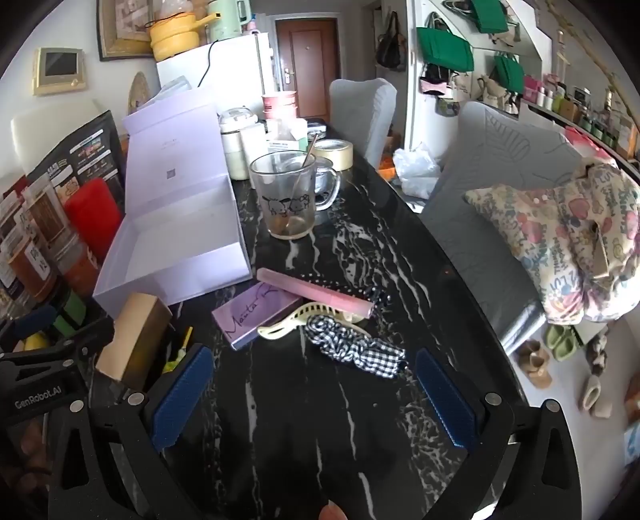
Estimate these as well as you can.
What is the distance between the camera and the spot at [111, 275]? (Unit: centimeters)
27.9 centimeters
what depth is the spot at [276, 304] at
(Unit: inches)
10.0 inches
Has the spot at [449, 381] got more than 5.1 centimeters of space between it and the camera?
Yes
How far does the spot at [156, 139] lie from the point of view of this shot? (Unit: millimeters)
397 millimeters
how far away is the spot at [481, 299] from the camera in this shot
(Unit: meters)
0.380 meters
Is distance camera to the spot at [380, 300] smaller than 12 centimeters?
No
